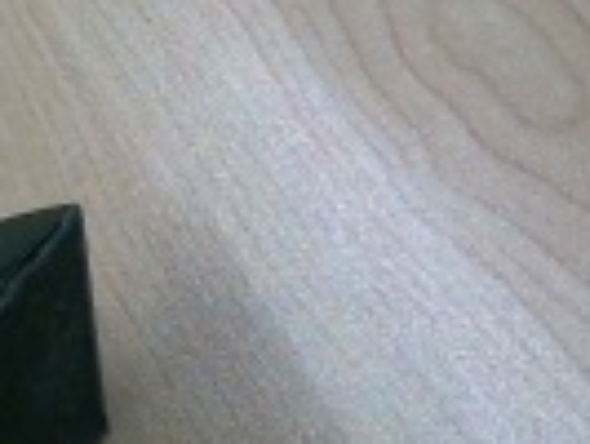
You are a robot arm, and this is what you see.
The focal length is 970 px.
Q: Quick one: depth of the spot at <99, 215>? Use a full sentence.
A: The picture puts the spot at <99, 215> at a depth of 115 millimetres.
Q: What's the length of the vector from the spot at <441, 339> to the spot at <51, 352>? Use a full sentence.
A: Measured point to point, the spot at <441, 339> and the spot at <51, 352> are 41 millimetres apart.
Q: what is distance of the spot at <51, 352> to the camera
Use a full sentence.
A: The camera is separated from the spot at <51, 352> by 81 millimetres.
Q: which of the spot at <326, 241> and the spot at <6, 375> does the camera see from farther away
Use a full sentence.
A: Comparing the spot at <6, 375> and the spot at <326, 241>, the more distant object is the spot at <326, 241>.
Q: What is the depth value of the spot at <90, 95>? Use a full sentence.
A: The camera is separated from the spot at <90, 95> by 123 millimetres.
Q: What is the distance between the camera and the spot at <308, 352>? Use a full sentence.
A: From where the picture was taken, the spot at <308, 352> is about 104 millimetres away.
Q: What's the distance to the spot at <441, 339> from the camera position? Use a full sentence.
A: The distance from the camera to the spot at <441, 339> is 103 millimetres.
